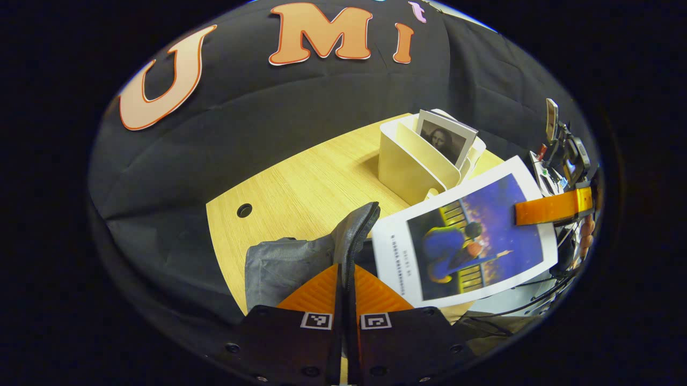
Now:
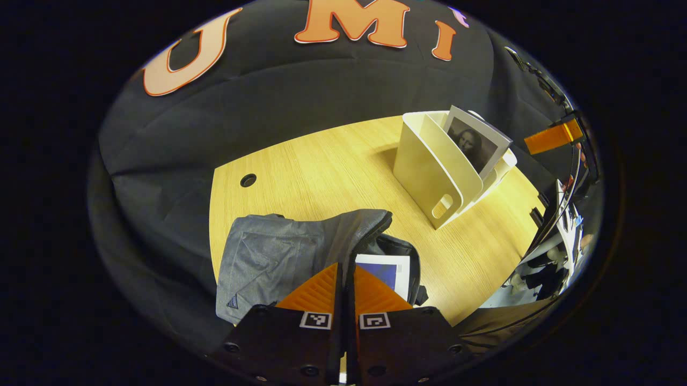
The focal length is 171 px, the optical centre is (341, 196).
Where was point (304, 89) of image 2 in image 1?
[281, 113]
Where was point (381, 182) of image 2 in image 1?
[371, 189]
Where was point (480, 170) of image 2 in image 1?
[455, 162]
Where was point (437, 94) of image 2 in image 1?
[401, 97]
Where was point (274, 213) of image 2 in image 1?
[285, 237]
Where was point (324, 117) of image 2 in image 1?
[303, 137]
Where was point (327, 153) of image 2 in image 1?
[314, 172]
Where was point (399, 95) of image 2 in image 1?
[367, 105]
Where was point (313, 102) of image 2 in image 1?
[291, 125]
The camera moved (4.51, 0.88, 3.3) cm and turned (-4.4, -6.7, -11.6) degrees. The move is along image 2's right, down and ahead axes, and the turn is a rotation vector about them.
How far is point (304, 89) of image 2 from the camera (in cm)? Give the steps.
In image 1: (281, 113)
Lens distortion: too large to triangulate
Estimated depth: about 41.6 cm
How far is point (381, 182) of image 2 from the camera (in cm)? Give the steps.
In image 1: (371, 189)
Lens distortion: small
With the camera's turn undone = (371, 189) rotated by (4.4, 6.7, 11.6) degrees = (394, 184)
Disparity in x = 394 - 381 = 13 px
Pixels from centre = 394 - 341 = 53 px
Depth = (focal length * move right - pixels from centre * move ahead) / disparity = (171 * 4.51 - 53 * 3.3) / 13 = (771.21 - 174.9) / 13 = 596.31 / 13 = 45.9 cm
